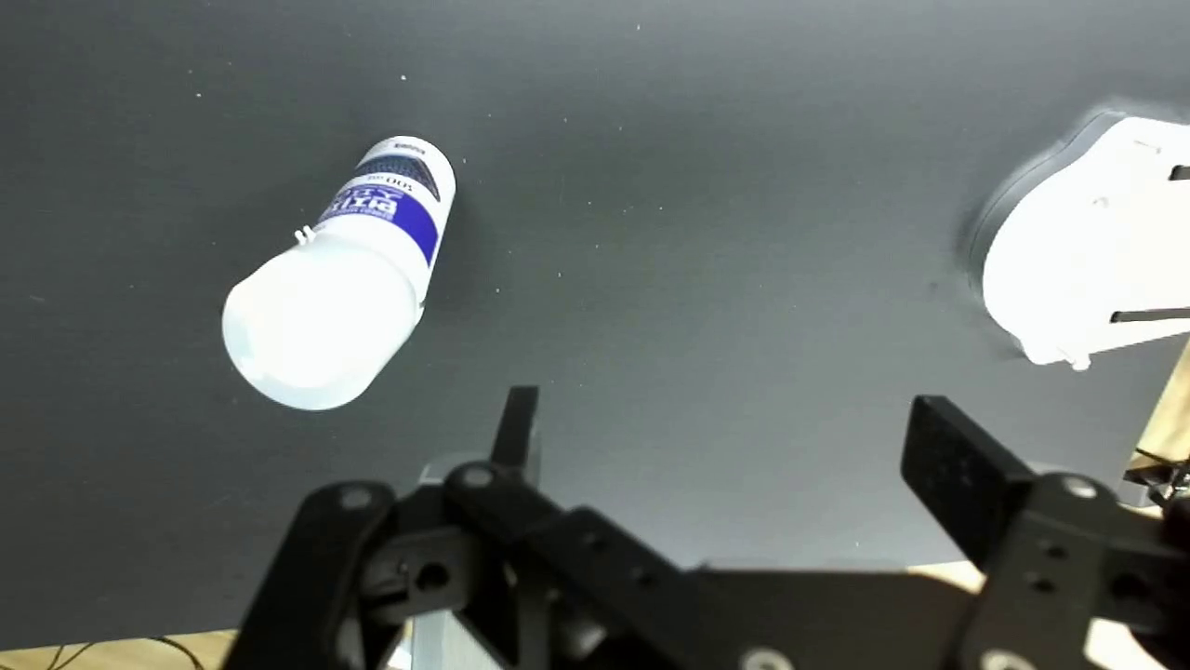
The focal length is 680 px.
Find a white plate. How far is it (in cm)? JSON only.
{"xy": [1098, 233], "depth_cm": 49.3}
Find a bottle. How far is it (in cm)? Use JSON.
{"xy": [382, 205], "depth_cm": 32.6}
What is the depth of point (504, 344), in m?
0.523
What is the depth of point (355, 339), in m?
0.256
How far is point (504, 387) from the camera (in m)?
0.543
